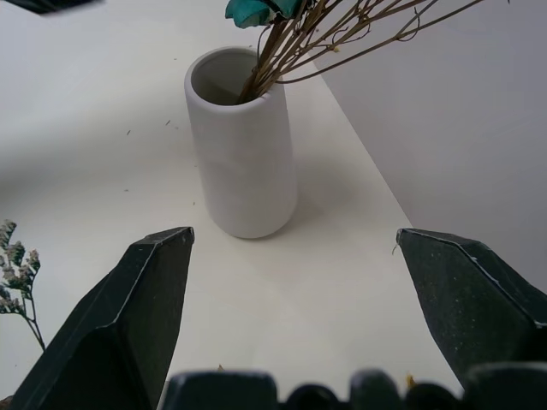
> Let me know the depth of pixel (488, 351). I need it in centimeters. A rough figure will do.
7
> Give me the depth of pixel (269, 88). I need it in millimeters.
194
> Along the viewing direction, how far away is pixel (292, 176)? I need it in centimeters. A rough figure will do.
27
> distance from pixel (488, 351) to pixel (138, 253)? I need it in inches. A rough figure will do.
3
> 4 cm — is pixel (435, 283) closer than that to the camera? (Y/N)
N.
